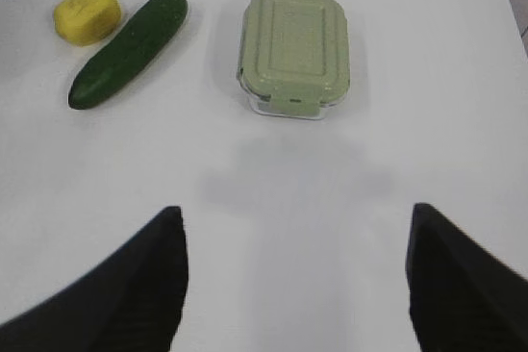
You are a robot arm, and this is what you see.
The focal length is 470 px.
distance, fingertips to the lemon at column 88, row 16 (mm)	434
